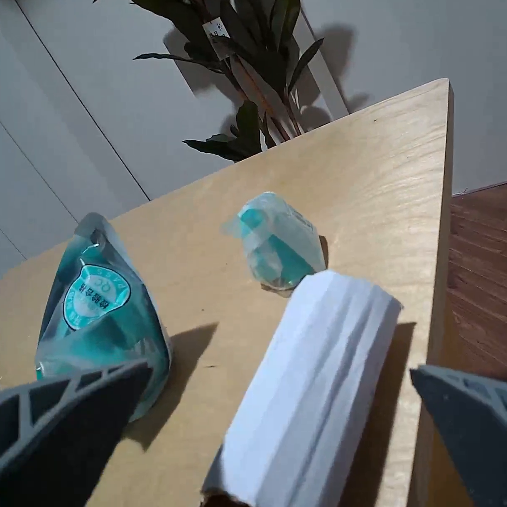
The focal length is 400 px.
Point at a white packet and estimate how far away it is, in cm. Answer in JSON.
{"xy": [308, 411], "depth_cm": 12.6}
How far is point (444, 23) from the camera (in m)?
1.328
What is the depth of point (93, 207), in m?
2.285
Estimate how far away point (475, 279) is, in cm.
123.4
